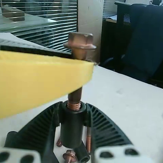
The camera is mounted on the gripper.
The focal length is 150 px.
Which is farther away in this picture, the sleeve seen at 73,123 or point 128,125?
Point 128,125.

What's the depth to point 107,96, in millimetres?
364 millimetres.

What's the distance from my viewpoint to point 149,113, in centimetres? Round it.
33 centimetres.

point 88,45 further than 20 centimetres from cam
No.

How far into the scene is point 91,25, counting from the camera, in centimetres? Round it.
164 centimetres.

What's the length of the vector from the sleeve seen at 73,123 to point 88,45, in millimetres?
62 millimetres.

